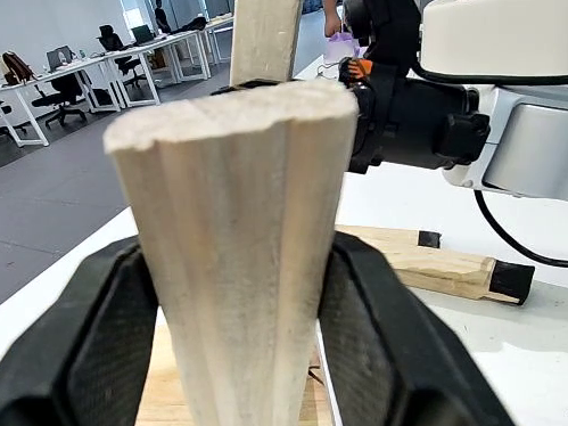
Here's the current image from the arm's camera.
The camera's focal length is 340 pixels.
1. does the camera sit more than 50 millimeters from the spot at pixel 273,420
Yes.
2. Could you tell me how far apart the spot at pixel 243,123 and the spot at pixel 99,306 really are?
About 44 millimeters.
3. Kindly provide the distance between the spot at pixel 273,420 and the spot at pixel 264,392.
About 22 millimeters.
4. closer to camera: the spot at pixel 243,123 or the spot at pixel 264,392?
The spot at pixel 243,123.
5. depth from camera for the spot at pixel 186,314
About 80 millimeters.
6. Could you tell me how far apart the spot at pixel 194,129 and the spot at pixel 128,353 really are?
About 48 millimeters.
